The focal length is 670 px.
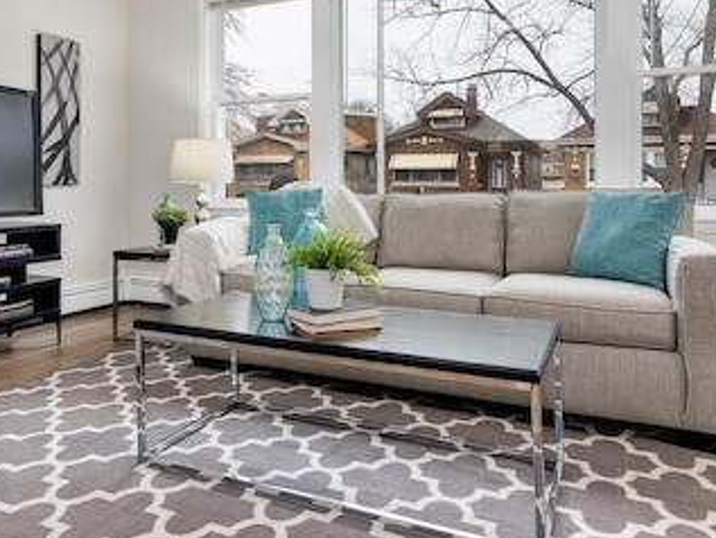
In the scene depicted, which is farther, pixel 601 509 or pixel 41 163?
pixel 41 163

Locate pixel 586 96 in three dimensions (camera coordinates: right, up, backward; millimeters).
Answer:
(1188, 936, -3662)

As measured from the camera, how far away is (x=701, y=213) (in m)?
3.49

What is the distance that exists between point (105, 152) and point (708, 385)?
3751mm

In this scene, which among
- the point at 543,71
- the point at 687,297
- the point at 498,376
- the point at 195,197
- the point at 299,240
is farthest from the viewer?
the point at 195,197

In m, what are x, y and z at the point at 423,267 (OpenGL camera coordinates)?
(0.31, 0.02, -3.44)

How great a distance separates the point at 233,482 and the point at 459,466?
708 millimetres

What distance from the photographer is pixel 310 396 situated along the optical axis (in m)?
2.89

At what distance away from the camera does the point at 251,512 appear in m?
1.90

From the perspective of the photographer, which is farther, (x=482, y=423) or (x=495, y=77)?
(x=495, y=77)

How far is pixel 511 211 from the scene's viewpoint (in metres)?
3.41

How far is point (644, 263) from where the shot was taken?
2.89 meters

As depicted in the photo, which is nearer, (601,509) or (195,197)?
(601,509)

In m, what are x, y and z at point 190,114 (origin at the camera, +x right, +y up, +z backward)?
(-1.17, 1.08, -4.47)

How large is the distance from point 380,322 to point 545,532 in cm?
69

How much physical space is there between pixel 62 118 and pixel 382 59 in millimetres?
2074

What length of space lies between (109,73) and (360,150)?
1908mm

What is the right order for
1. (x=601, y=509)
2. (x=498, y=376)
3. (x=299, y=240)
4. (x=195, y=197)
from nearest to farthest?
(x=498, y=376) → (x=601, y=509) → (x=299, y=240) → (x=195, y=197)

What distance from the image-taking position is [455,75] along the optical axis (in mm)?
3912

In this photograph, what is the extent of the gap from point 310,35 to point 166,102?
116cm

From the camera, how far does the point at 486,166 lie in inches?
154

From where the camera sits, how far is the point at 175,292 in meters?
3.27

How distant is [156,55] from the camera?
14.8 feet
